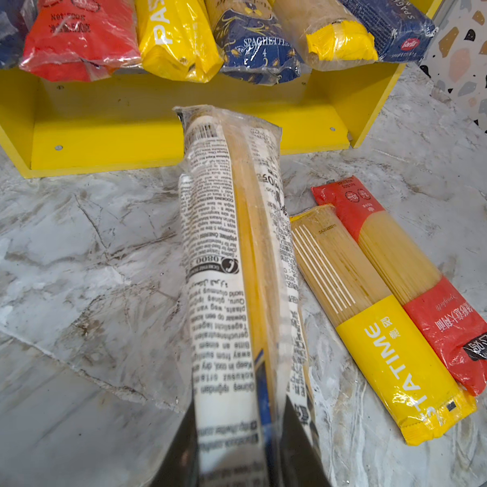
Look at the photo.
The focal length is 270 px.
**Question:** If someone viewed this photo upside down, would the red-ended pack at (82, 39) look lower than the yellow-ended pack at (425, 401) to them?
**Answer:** yes

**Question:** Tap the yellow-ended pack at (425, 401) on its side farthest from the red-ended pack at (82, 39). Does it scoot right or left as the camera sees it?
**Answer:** left

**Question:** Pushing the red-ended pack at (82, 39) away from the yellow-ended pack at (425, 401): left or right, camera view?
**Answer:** left

